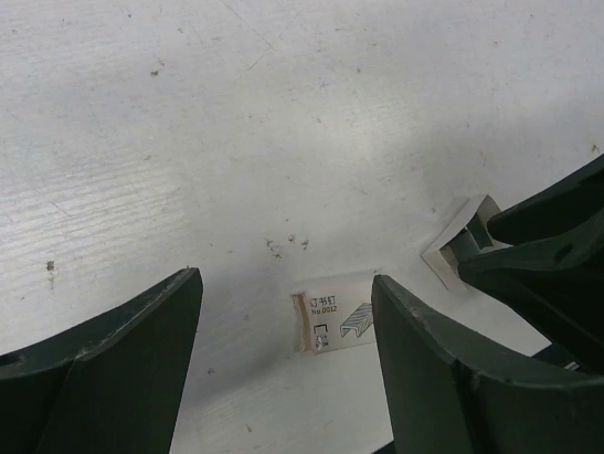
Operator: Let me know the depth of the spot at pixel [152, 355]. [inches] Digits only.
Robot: 4.1
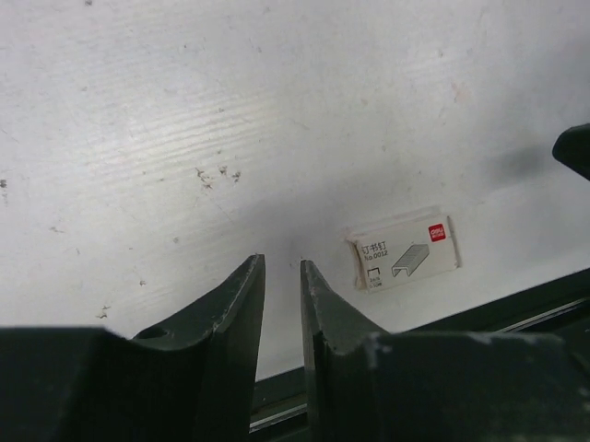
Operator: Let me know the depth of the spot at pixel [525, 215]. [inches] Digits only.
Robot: 8.4
